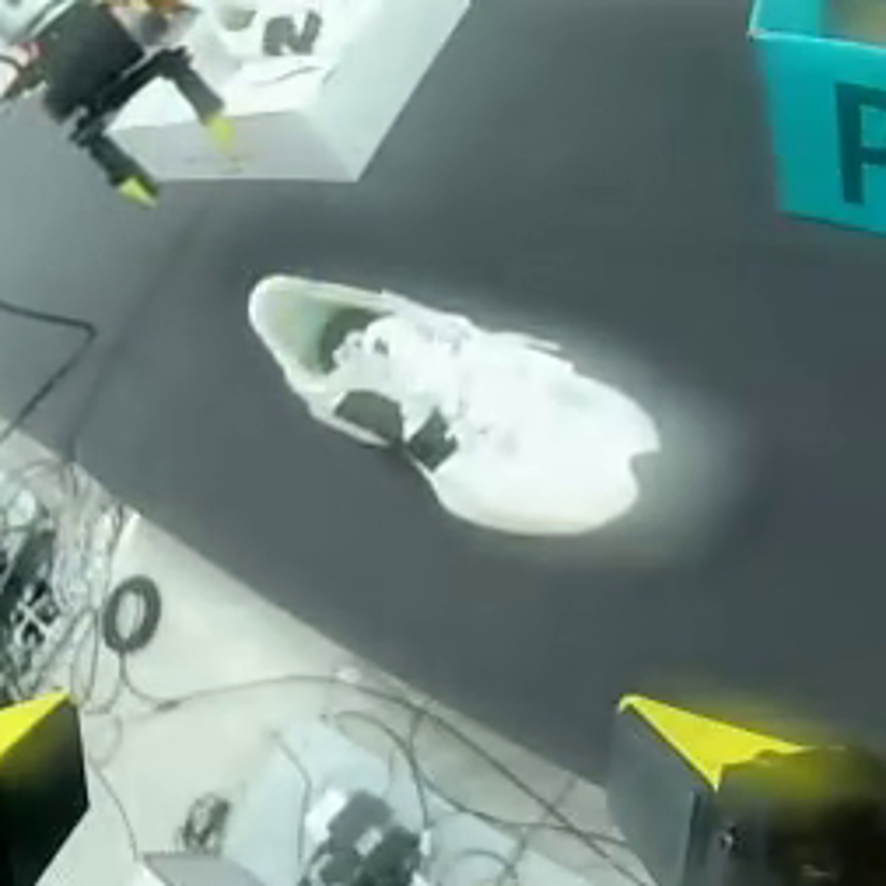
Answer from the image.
Q1. How wide does the shoe measure (inches)? Just the number.
A1. 3.6

Q2. How far back from the lens is the teal box at (877, 110) (inches)? Just the number.
A2. 12.3

Q3. Which of these is closer to the viewer: the white shoebox or the shoe?
A3. shoe

Q4. how far is the white shoebox at (306, 117) from the teal box at (877, 110) in real life
Give it in inches. Just the number.
A4. 18.9

